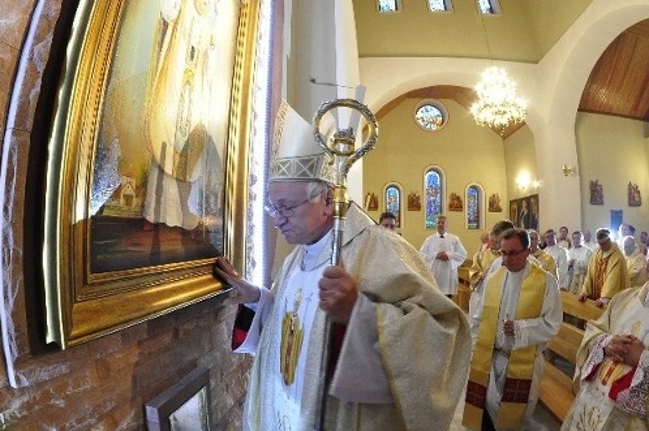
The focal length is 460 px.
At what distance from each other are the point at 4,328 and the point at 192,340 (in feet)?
3.78

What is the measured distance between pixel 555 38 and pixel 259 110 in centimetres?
1404

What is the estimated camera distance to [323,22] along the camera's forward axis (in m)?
4.28

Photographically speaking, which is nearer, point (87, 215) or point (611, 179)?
point (87, 215)

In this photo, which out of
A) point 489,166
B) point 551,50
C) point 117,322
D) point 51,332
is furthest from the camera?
point 489,166

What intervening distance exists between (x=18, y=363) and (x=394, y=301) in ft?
3.67

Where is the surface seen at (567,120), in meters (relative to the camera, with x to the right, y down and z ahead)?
(7.59, -2.96, 14.29)

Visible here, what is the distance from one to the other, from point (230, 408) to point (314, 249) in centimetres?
123

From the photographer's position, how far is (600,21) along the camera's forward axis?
11.6 metres

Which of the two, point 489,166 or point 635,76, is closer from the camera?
point 635,76

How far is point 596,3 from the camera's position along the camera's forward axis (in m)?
11.8

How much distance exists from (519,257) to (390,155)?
16.5m

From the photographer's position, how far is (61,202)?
122cm

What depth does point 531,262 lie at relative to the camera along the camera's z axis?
3.87 m

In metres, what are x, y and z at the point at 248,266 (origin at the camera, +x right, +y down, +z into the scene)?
(-0.47, 0.32, 2.82)

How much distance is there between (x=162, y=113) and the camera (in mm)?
1826

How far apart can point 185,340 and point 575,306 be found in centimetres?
527

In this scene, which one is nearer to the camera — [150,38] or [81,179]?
[81,179]

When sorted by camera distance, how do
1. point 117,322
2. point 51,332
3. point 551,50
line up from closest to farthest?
1. point 51,332
2. point 117,322
3. point 551,50

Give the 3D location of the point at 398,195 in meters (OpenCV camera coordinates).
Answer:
(3.20, -0.84, 19.82)

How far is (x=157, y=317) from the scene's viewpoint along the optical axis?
1.73 m

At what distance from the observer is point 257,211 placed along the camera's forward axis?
9.96 ft

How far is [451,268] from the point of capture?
33.5ft
